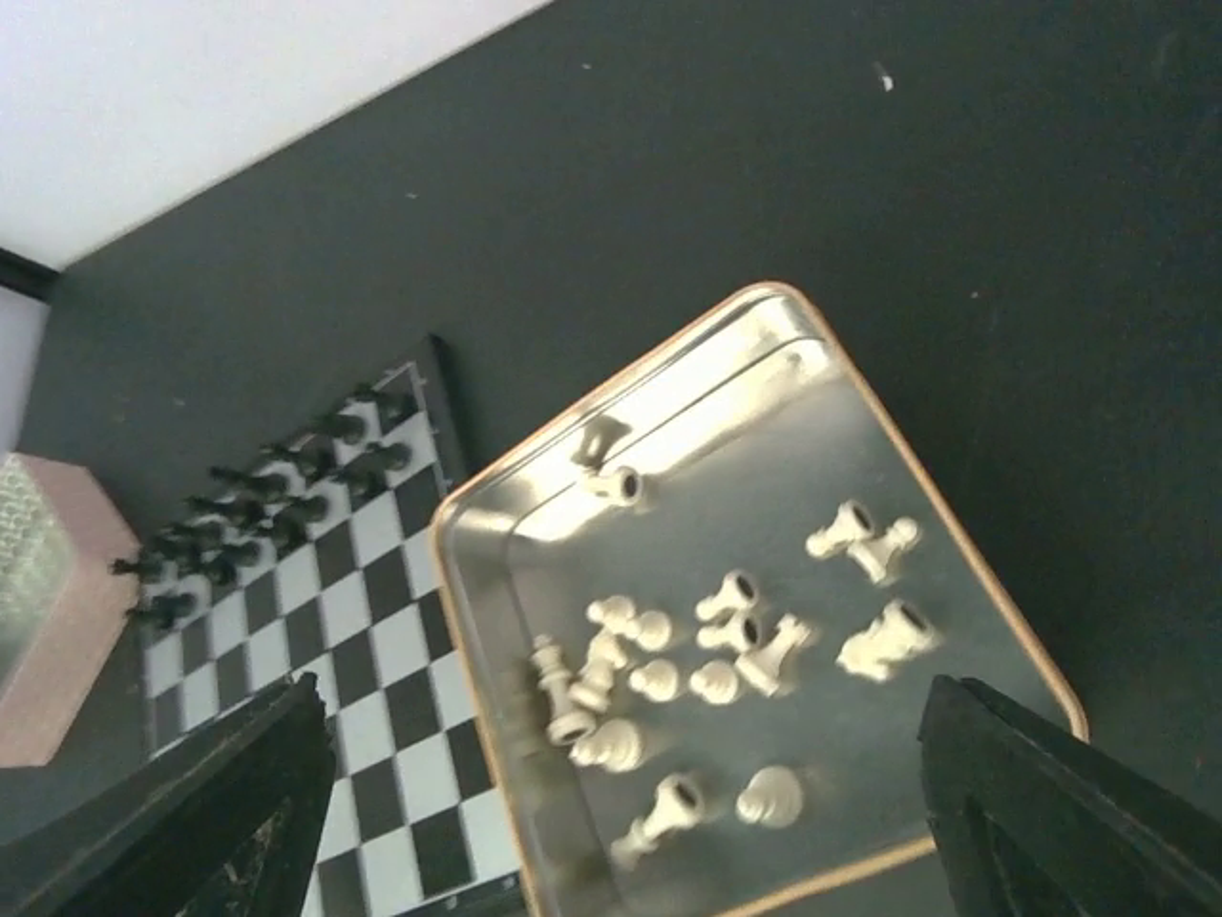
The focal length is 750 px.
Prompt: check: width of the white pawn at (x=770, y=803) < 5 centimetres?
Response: Yes

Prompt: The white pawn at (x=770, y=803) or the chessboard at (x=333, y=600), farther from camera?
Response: The chessboard, it's more distant.

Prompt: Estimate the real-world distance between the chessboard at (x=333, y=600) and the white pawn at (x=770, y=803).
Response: About 24.6 centimetres, straight-line.

